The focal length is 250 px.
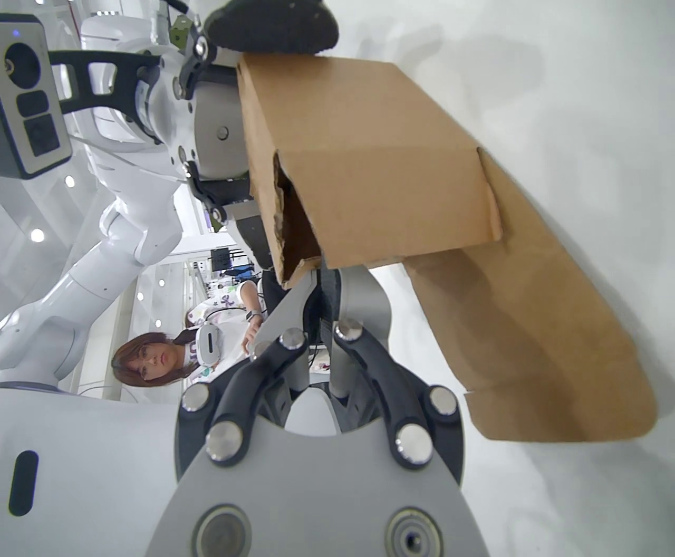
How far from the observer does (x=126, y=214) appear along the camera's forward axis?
15.78 inches

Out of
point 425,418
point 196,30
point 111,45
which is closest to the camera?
point 425,418

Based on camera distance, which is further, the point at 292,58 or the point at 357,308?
the point at 292,58

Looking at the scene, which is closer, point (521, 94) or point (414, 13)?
point (521, 94)

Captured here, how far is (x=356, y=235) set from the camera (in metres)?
0.08

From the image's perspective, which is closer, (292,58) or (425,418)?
(425,418)

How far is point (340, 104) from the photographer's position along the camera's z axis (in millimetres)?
98

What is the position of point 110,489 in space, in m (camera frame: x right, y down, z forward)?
(-0.282, 0.287, 0.280)

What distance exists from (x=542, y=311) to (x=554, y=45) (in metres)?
0.09

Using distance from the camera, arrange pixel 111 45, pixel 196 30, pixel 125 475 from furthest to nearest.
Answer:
pixel 125 475 → pixel 111 45 → pixel 196 30

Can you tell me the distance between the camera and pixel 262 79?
0.10 metres

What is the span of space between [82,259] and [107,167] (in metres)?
0.28

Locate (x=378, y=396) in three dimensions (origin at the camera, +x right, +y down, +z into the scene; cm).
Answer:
(1.3, 3.6, 6.7)

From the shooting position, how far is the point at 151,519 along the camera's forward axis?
29.2cm

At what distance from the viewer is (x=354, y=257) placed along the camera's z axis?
3.02 inches

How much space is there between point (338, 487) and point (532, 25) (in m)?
0.14

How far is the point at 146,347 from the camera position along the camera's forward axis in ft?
3.01

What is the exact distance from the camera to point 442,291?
0.438ft

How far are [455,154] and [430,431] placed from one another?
0.309 ft

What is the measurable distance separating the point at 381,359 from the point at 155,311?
21.358 ft

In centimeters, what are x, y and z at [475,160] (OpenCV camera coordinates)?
(5.7, -4.1, 9.7)

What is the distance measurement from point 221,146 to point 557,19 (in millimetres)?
165

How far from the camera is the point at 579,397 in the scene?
7.8 cm
